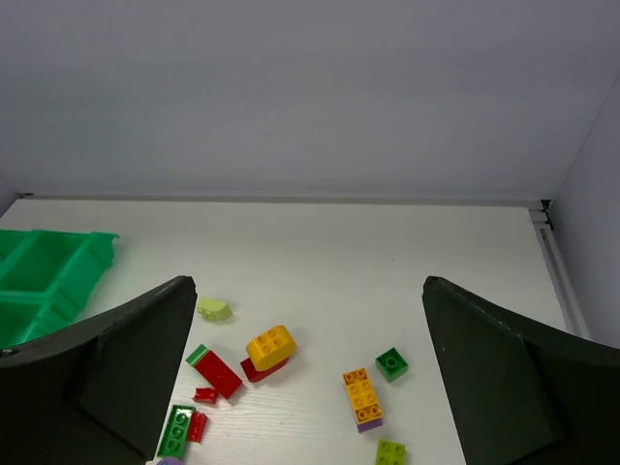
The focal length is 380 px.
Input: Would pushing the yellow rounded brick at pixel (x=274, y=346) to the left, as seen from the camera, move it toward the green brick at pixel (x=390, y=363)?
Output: no
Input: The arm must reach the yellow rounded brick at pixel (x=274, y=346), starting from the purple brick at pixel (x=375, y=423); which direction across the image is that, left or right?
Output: left
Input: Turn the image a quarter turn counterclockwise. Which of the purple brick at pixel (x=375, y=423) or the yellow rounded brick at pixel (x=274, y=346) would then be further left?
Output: the yellow rounded brick
